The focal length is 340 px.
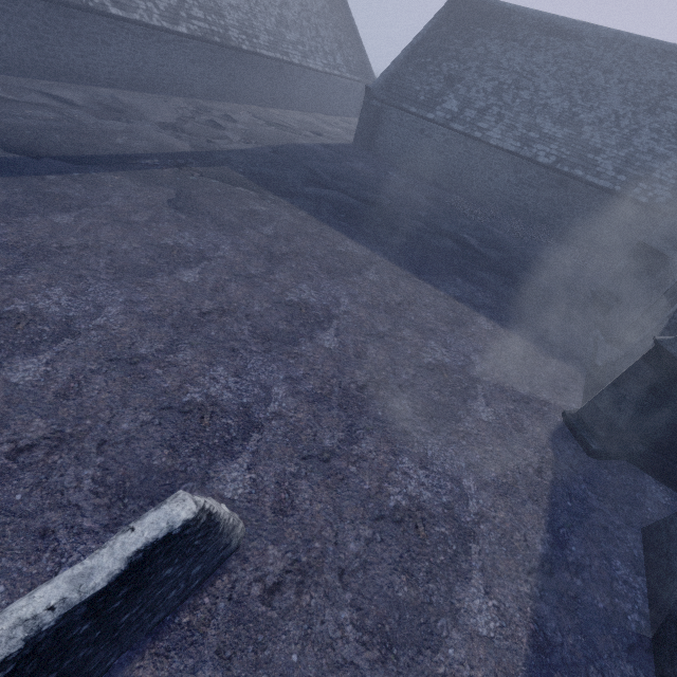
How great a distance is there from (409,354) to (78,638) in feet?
20.4

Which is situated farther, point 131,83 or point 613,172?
point 131,83

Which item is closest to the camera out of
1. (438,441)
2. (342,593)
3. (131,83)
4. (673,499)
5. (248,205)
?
(342,593)

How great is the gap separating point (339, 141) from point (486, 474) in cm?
2279

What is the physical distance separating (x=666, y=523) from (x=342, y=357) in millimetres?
5657

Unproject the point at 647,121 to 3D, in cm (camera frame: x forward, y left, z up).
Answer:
(1667, -1524, 1071)

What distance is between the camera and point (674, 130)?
641 inches

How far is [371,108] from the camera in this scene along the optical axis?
21016mm

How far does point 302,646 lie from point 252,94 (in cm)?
2922

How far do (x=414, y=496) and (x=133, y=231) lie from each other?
27.1ft

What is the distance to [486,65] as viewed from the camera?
19625 millimetres

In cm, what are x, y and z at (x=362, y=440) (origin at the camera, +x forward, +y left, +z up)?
(532, -37, -161)

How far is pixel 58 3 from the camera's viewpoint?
14430 mm

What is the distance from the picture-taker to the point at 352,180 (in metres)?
16.2

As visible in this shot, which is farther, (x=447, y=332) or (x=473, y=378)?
(x=447, y=332)

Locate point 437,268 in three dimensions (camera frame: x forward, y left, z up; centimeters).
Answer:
(1109, -324, 231)

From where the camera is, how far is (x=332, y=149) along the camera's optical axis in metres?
20.0

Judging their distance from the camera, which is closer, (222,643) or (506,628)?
(222,643)

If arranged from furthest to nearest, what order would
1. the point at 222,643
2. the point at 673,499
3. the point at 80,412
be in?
1. the point at 673,499
2. the point at 80,412
3. the point at 222,643

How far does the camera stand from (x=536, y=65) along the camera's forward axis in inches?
742

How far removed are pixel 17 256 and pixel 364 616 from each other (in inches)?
324

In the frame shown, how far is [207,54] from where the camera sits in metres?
20.1

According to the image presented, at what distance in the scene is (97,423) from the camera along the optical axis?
14.6 feet
